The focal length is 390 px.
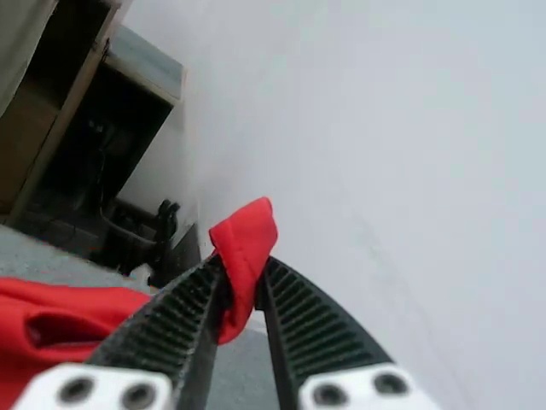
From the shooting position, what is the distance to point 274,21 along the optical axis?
1132 millimetres

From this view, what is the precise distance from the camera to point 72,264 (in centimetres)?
57.2

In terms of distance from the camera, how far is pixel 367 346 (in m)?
0.089

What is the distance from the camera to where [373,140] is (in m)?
0.693

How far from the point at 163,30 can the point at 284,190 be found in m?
0.865

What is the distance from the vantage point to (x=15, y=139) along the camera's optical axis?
93.9 centimetres

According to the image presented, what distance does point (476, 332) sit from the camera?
45.2cm

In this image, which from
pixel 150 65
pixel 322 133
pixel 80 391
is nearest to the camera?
pixel 80 391

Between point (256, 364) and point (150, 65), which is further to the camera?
point (150, 65)

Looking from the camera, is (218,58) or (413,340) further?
(218,58)

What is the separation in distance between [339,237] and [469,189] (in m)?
0.236

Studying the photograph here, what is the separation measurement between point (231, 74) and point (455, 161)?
2.898 feet

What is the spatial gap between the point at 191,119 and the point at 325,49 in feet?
1.846

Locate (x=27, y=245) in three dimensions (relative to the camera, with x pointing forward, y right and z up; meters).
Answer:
(0.554, -0.343, -0.065)

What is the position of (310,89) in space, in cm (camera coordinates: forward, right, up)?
(90.7, 9.8, 25.9)

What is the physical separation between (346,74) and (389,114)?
18.0 cm

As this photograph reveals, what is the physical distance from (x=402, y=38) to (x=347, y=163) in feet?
0.819

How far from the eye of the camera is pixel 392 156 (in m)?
0.646

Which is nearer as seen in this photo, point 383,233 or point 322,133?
point 383,233

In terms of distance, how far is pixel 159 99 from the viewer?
3.971 ft

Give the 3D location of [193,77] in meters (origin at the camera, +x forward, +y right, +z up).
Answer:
(1.401, -0.271, 0.443)

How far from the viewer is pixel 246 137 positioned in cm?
109.7

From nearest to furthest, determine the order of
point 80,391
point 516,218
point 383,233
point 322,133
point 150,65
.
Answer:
1. point 80,391
2. point 516,218
3. point 383,233
4. point 322,133
5. point 150,65
